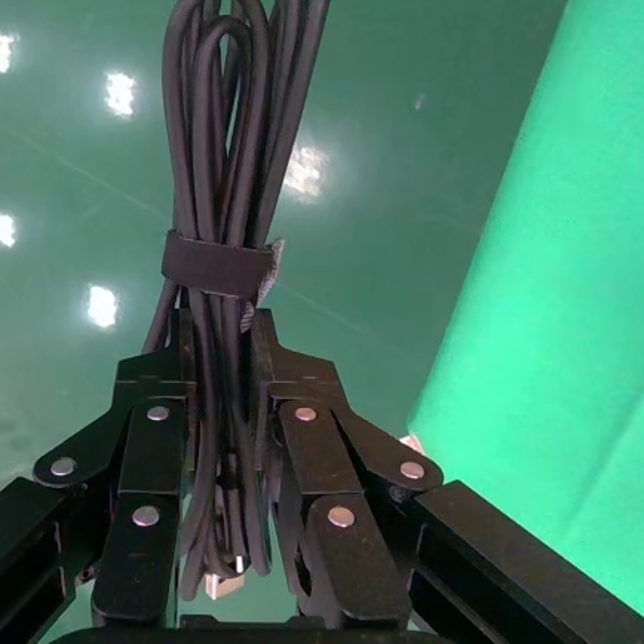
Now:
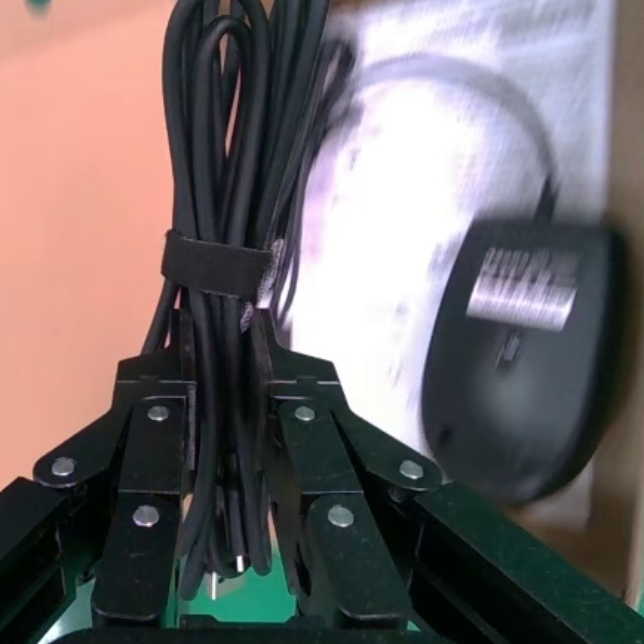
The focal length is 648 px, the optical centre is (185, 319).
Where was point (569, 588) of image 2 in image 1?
on the gripper
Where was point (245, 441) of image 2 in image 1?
moved
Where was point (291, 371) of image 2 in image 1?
on the gripper
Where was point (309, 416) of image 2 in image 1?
on the gripper
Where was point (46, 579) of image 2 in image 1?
on the gripper
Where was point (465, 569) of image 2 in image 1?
on the gripper
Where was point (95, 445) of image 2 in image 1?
on the gripper
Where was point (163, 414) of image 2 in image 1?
on the gripper
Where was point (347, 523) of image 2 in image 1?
on the gripper
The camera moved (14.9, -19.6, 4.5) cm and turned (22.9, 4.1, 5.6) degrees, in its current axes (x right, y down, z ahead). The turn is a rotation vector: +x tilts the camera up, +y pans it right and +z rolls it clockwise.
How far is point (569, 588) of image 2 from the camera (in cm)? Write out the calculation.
In image 1: it moves with the camera, so can't triangulate
Depth ≈ 8.4 cm
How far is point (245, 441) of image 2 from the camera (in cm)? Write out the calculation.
In image 1: it moved, so can't triangulate
Depth ≈ 15.3 cm
